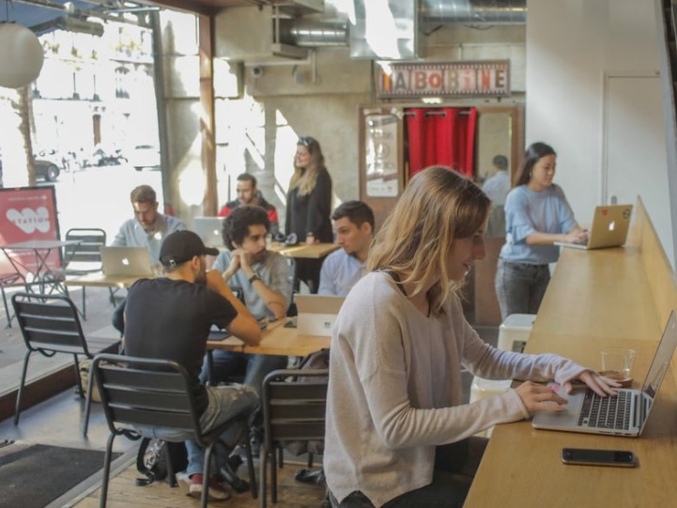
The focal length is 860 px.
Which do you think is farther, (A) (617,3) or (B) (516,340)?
(A) (617,3)

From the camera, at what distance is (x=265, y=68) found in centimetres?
883

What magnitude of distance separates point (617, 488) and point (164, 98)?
7885 mm

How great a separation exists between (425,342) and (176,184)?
722cm

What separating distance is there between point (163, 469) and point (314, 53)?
5222mm

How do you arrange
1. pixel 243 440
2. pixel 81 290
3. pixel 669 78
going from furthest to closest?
pixel 81 290 > pixel 243 440 > pixel 669 78

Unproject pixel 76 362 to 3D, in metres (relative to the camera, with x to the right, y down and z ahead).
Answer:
(-1.70, 0.71, 5.80)

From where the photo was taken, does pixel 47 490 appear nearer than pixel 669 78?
No

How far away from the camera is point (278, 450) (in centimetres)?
460

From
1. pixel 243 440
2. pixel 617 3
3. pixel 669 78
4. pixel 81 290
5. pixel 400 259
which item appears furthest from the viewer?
pixel 81 290

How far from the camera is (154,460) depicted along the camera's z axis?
4573 millimetres

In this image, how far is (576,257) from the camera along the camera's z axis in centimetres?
473

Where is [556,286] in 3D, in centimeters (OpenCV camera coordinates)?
(101, 15, 394)

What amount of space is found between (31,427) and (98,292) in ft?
10.9

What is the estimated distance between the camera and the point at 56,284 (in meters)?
7.10

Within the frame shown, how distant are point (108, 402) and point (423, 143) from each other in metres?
4.94

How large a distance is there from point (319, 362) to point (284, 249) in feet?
9.84

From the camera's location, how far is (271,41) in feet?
26.8

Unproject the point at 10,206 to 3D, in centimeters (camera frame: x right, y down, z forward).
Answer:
(-242, -35, 666)

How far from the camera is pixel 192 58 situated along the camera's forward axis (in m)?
8.90

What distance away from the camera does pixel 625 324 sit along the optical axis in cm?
318

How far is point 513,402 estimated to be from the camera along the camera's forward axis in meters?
2.16

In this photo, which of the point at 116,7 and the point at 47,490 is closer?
the point at 47,490
